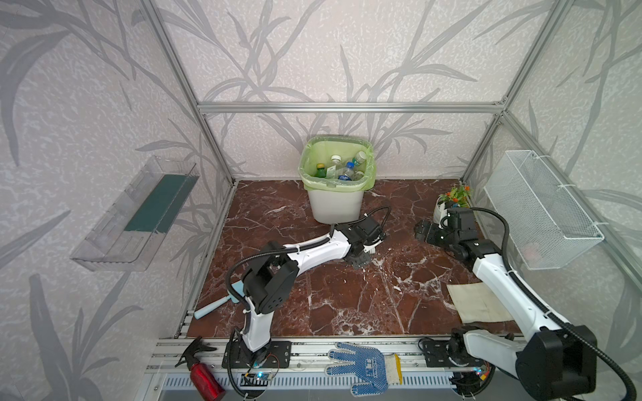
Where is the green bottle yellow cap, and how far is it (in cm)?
(321, 172), 103.2 cm
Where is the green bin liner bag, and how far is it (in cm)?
(315, 150), 96.8 cm
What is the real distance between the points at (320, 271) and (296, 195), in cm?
40.6
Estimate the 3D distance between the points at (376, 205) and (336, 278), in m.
0.40
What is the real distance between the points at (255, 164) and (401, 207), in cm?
73.7
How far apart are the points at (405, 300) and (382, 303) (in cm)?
8.3
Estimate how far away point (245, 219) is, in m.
1.09
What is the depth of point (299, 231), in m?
1.05
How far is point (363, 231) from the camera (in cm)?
71.1
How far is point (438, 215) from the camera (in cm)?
98.4
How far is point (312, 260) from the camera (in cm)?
55.1
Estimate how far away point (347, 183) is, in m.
0.80
